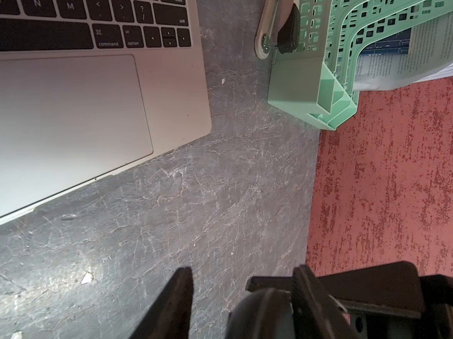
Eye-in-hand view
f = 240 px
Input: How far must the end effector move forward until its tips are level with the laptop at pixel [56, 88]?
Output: It's 101 millimetres.
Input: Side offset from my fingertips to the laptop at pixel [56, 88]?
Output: I'd say 128 millimetres left.
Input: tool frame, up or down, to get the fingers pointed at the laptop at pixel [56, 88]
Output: Move the gripper up.
